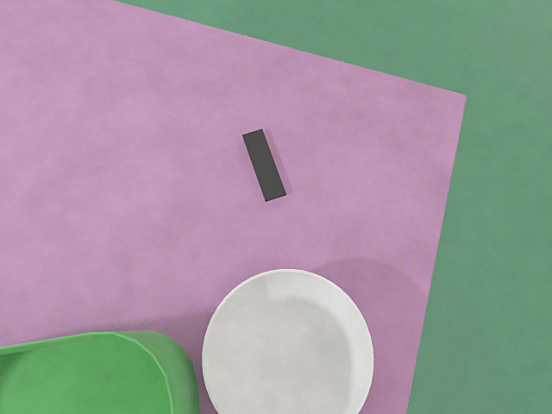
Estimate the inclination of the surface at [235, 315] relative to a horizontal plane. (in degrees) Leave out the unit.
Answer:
42
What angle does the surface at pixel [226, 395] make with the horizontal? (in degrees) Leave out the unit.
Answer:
49
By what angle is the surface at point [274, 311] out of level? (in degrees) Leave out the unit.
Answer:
29
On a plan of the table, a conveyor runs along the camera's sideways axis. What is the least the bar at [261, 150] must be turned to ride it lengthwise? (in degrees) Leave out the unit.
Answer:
71
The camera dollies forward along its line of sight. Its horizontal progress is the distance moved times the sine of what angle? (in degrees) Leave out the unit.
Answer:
17
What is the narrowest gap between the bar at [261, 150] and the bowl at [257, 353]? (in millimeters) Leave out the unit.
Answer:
98
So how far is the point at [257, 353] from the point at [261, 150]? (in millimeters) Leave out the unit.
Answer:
239
